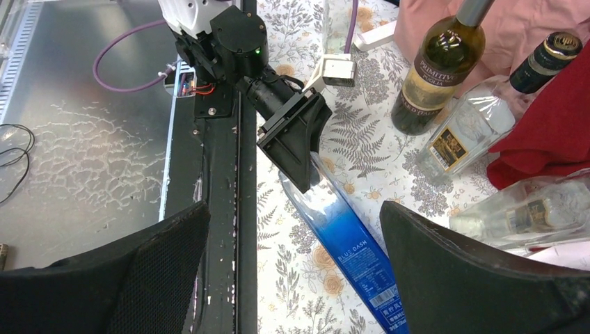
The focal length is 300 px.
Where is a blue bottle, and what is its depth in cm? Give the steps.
Pixel: (324, 209)
Endpoints: (334, 259), (370, 234)
Size in pixels = √((370 − 334)² + (259 − 234)²) = 44 px
Real size ≈ 5.6 cm
Depth = focal length × real size ÷ size in pixels = 300 × 5.6 ÷ 44 = 38.2 cm
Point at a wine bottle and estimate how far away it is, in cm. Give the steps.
Pixel: (453, 43)
Endpoints: (420, 46), (465, 78)
Size in pixels = √((465 − 420)² + (78 − 46)²) = 55 px
Real size ≈ 7.0 cm
Depth = focal length × real size ÷ size in pixels = 300 × 7.0 ÷ 55 = 38.2 cm
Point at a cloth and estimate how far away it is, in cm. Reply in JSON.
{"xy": [543, 149], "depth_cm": 33.0}
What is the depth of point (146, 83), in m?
0.60
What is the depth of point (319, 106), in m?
0.37
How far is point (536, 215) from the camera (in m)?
0.32
